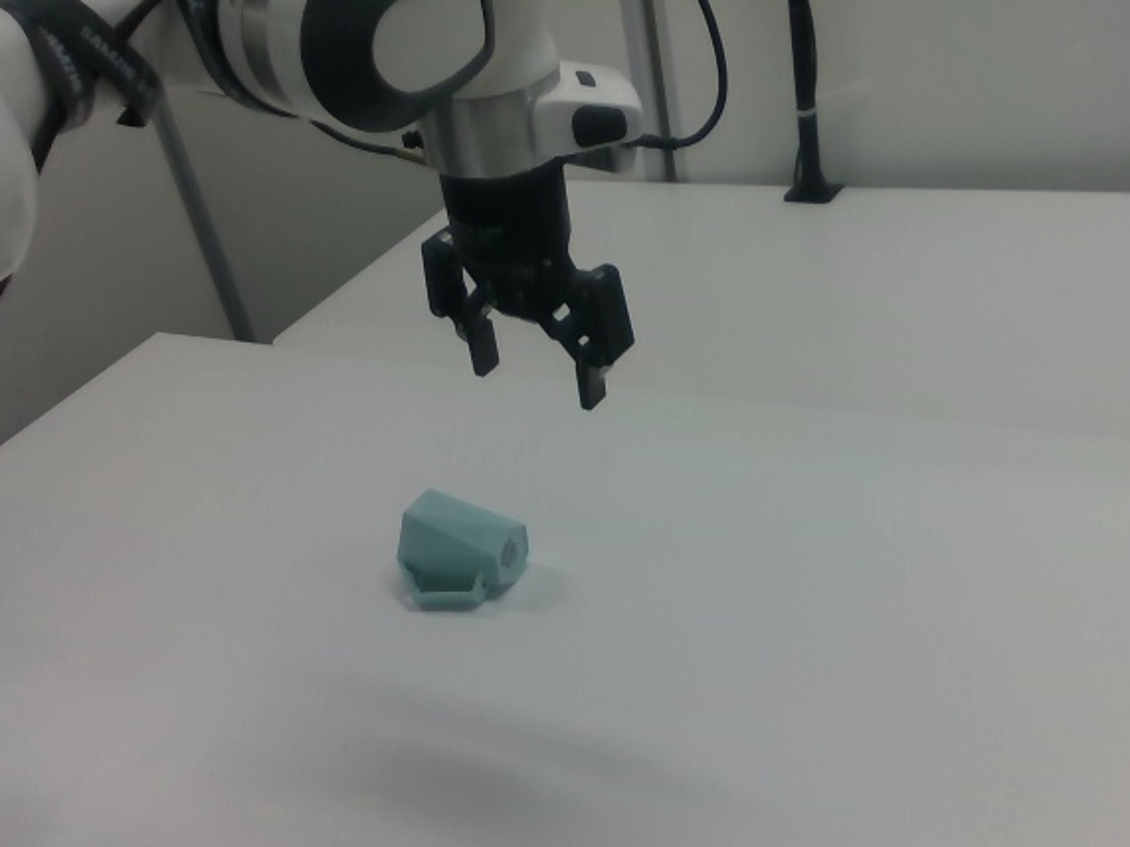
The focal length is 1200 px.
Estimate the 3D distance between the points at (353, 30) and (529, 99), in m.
0.129
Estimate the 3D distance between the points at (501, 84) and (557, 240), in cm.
10.7
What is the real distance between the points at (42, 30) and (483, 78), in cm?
21.2
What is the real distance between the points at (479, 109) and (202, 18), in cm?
14.5
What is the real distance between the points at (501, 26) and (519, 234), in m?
0.122
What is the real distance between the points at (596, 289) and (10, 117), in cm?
33.7
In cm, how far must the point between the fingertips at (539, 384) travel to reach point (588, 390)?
5.2
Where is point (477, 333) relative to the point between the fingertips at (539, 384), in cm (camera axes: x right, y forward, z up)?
-4.1, -0.3, 3.5
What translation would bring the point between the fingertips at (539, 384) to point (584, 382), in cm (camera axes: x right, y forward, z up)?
3.3, -4.4, -0.2
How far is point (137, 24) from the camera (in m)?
0.596
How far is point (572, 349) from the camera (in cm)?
76.0
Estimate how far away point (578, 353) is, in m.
0.759
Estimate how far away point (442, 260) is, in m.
0.787
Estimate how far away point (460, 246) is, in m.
0.727
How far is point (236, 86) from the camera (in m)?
0.609
